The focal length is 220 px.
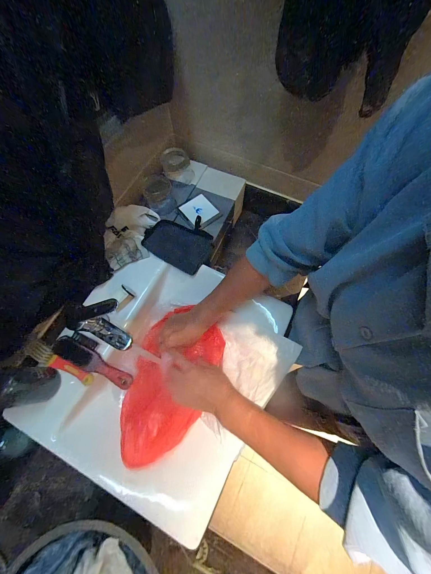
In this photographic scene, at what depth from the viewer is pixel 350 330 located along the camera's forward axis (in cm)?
24.3

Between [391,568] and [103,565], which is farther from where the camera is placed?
[103,565]

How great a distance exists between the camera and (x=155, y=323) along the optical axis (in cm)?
52.4

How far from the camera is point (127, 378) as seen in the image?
16.92 inches

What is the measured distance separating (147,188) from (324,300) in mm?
460

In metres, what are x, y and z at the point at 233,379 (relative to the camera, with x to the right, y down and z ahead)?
(0.035, 0.180, 0.437)

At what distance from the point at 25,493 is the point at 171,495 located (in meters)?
0.294

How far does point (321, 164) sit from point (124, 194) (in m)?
0.429

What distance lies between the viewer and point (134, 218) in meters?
0.521

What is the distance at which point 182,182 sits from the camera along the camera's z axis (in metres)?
0.569

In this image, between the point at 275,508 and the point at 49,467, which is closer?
the point at 49,467

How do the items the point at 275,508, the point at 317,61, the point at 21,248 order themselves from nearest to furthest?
1. the point at 317,61
2. the point at 21,248
3. the point at 275,508

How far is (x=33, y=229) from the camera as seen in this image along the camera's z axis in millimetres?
389

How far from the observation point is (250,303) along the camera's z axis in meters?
0.464

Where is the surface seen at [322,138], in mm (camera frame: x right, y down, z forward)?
(194, -269, 406)

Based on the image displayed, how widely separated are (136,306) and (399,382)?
1.464 ft

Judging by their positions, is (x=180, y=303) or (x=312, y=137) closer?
(x=312, y=137)

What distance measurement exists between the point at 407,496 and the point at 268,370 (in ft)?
0.771

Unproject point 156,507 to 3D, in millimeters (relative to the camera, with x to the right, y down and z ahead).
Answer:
(-99, 371, 377)

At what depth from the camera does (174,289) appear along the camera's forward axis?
20.53 inches

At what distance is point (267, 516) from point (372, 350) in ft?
3.518

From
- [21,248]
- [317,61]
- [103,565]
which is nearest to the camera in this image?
[317,61]

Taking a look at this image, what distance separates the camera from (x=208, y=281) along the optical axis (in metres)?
0.515
